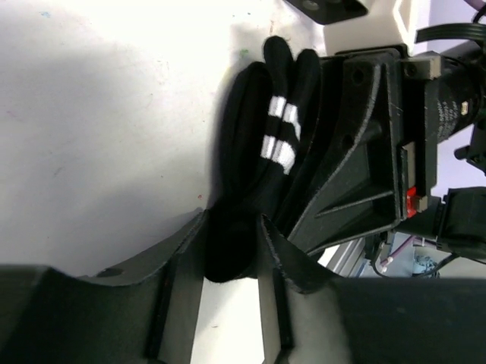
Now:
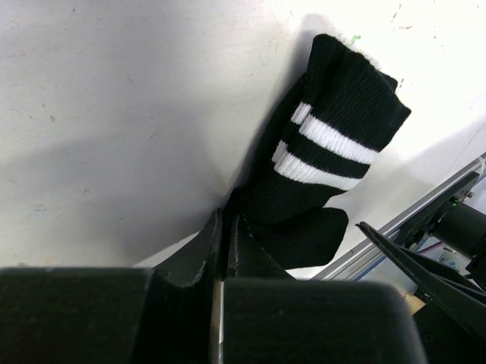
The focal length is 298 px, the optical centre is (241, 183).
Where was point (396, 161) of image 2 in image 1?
hidden
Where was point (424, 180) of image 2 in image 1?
hidden
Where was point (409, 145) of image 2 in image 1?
hidden
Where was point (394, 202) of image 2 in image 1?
hidden
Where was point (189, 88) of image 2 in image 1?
[86, 115]
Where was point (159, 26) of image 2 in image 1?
[31, 54]
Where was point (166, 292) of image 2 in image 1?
on the gripper
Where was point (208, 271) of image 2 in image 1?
on the gripper
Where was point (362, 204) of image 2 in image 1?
hidden
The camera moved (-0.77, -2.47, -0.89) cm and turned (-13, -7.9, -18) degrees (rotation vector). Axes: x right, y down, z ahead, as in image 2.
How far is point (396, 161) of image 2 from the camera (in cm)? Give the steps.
In image 1: hidden, so can't triangulate
Depth by eye ≈ 25.7 cm
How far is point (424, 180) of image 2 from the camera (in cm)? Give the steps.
In image 1: hidden, so can't triangulate
Depth by eye ≈ 33.7 cm
